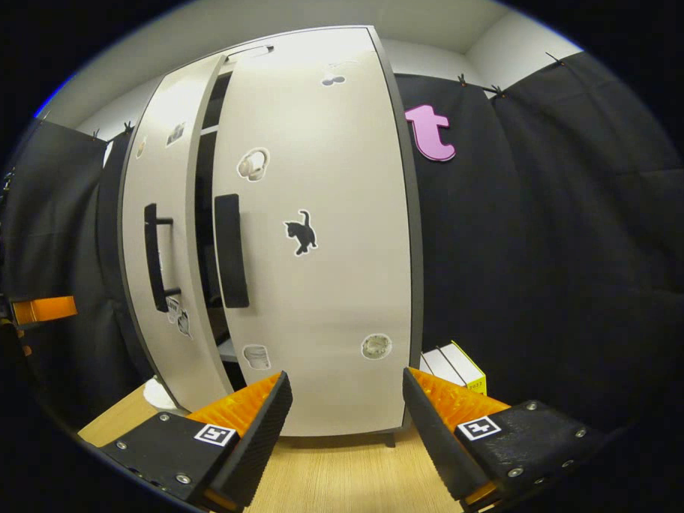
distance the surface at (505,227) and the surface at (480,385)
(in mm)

Roughly 670 mm in a straight line.

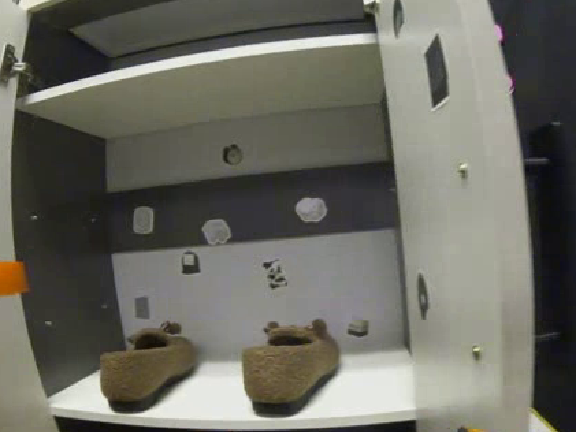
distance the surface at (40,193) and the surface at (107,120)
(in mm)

Roughly 177 mm in a straight line.

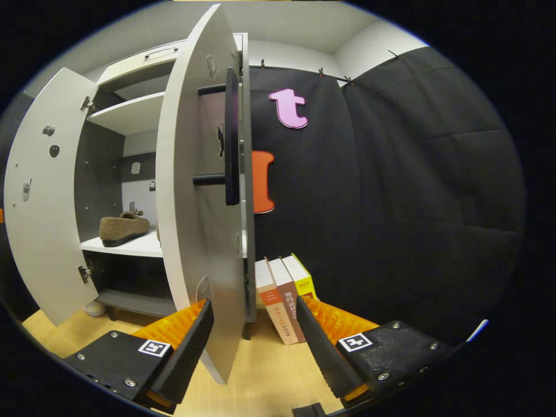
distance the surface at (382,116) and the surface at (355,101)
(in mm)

Roughly 226 mm in a straight line.

